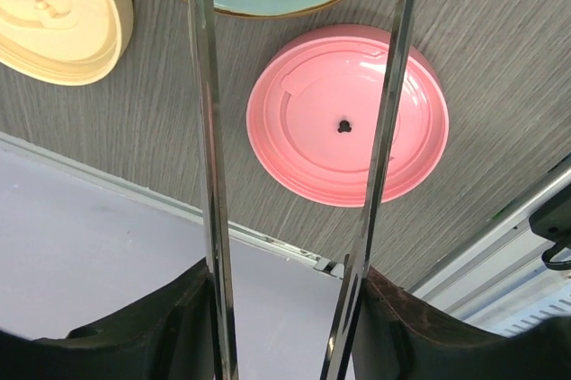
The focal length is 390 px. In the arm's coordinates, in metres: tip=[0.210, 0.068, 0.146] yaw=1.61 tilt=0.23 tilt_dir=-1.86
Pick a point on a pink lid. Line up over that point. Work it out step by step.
Pink lid: at (316, 92)
Going straight down, the gripper lands at: (333, 95)
Error right in the picture ≈ -0.011 m
Error up in the picture ≈ 0.000 m
Picture right, in the arm's axes = (cos(yaw), sin(yaw)) = (cos(1.61), sin(1.61)) = (-0.039, 0.999)
Picture up, in the arm's axes = (-sin(yaw), cos(yaw)) = (-0.999, -0.039)
Move = error right × picture right + error up × picture up = -0.011 × (-0.039, 0.999) + 0.000 × (-0.999, -0.039) = (0.000, -0.011) m
Goal = tip + move = (0.210, 0.068) + (0.000, -0.011) = (0.210, 0.057) m
Distance to move = √(0.000² + (-0.011)²) = 0.011 m
Already lined up (within 0.02 m)? 0.011 < 0.02, so yes
